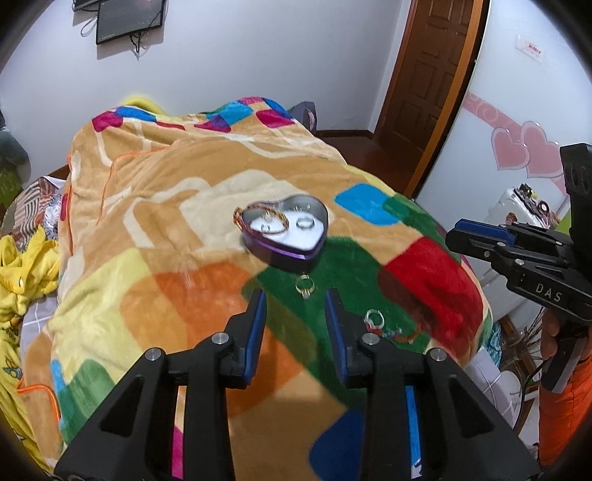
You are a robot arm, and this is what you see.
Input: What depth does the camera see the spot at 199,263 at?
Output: About 0.223 m
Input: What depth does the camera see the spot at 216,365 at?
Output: About 0.065 m
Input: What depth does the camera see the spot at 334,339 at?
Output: About 0.081 m
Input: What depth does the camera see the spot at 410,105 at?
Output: About 1.526 m
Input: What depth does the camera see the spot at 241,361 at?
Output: About 0.071 m
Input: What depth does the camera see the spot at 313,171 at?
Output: About 0.387 m
